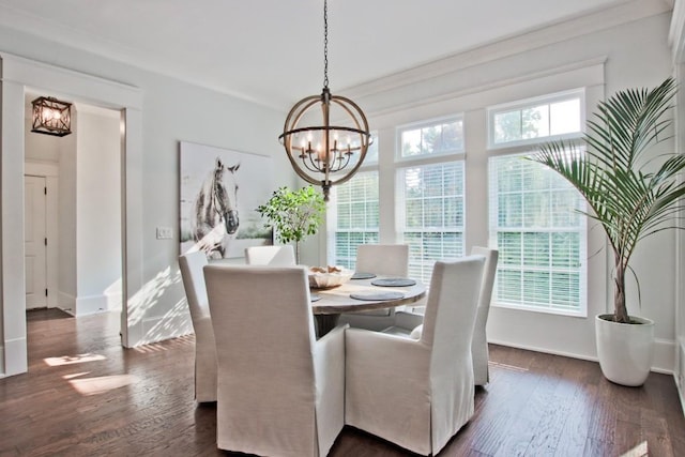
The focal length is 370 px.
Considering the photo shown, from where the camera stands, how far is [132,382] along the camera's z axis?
111 inches

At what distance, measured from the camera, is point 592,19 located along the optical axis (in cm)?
308

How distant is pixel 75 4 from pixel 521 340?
466 cm

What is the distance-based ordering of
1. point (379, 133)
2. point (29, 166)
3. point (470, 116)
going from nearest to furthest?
point (470, 116) → point (379, 133) → point (29, 166)

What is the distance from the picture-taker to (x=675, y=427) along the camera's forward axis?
82.7 inches

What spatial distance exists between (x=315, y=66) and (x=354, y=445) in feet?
11.7

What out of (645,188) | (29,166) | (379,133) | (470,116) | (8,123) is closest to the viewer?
(645,188)

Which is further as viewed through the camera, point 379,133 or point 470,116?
point 379,133

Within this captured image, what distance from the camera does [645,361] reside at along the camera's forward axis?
2.54m

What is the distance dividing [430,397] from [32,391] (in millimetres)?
2795

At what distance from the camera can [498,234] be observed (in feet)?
12.0

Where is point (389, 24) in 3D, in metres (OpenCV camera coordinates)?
(0.39, -1.72, 3.14)

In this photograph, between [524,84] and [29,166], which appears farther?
[29,166]

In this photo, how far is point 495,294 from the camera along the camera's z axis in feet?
12.0

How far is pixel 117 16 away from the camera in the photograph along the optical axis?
3.00 meters

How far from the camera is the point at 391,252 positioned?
3408 mm

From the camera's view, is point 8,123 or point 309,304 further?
point 8,123

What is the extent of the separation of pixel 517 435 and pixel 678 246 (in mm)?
1908

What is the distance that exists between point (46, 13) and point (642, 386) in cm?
528

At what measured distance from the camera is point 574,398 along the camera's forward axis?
2465 mm

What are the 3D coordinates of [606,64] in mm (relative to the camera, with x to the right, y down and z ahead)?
(2175, -1350, 3072)

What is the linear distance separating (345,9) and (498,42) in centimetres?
157

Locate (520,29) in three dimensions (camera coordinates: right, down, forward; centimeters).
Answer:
(158, -176, 330)
